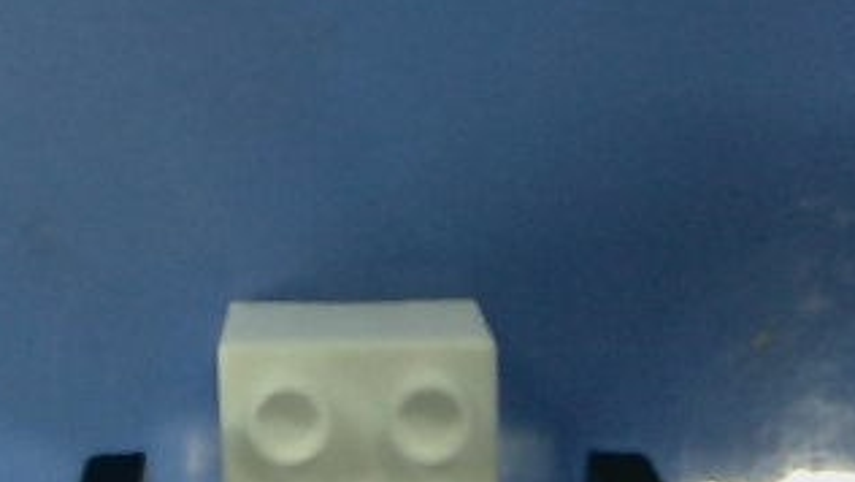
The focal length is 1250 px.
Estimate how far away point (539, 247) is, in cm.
16.6
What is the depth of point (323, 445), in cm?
14.9
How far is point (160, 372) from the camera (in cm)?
17.0
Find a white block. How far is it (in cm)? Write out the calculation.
Position in the image: (355, 404)
Endpoints: (226, 458), (497, 454)
Apparent size = sqrt((497 - 226)^2 + (458 - 454)^2) = 271 px
Actual size ≈ 3.2 cm
Depth = focal length * actual size / apparent size = 1250 * 3.2 / 271 = 14.8 cm
